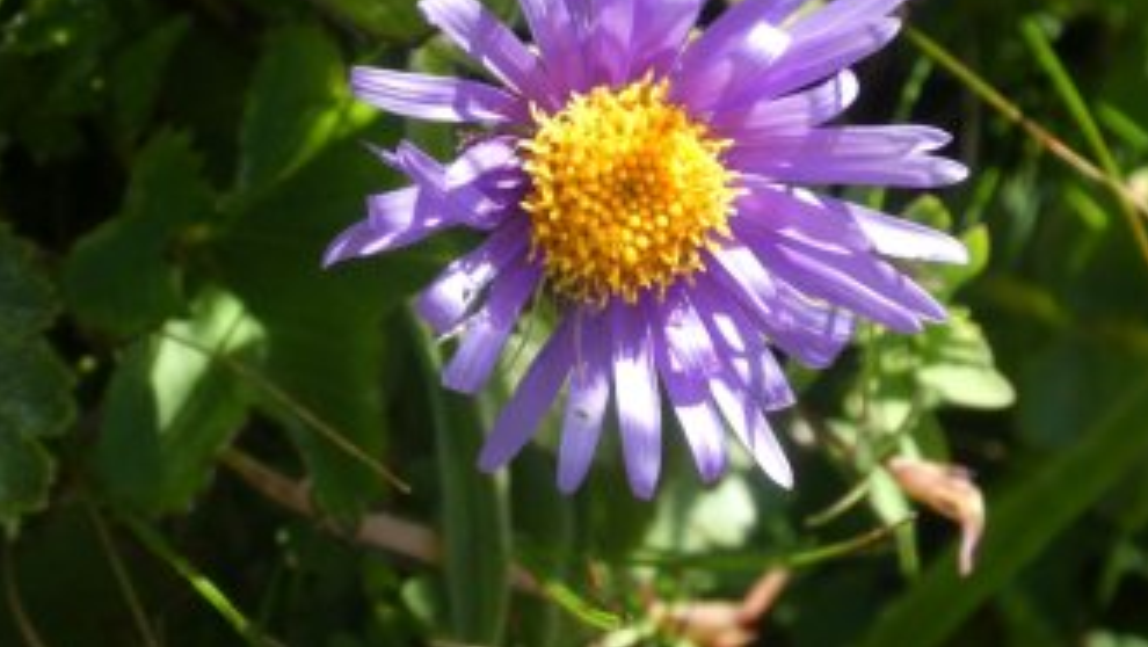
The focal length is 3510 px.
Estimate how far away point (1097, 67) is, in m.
0.285
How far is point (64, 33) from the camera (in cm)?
22.4
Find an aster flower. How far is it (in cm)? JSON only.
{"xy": [659, 179], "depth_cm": 21.1}
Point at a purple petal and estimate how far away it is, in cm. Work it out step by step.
Pixel: (847, 224)
Edge pixels: (742, 200), (968, 255)
Span in pixels = √((968 − 742)² + (255 − 200)²) = 233 px
Physical span ≈ 1.4 cm
Depth = focal length × physical span / span in pixels = 3510 × 1.4 / 233 = 21.1 cm
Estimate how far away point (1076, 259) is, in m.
0.278
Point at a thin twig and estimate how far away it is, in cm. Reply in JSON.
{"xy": [1132, 220], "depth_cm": 24.1}
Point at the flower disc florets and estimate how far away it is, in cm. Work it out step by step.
Pixel: (624, 193)
Edge pixels: (593, 300), (655, 85)
Span in pixels = √((655 − 593)² + (300 − 85)²) = 224 px
Physical span ≈ 1.3 cm
Depth = focal length × physical span / span in pixels = 3510 × 1.3 / 224 = 20.4 cm
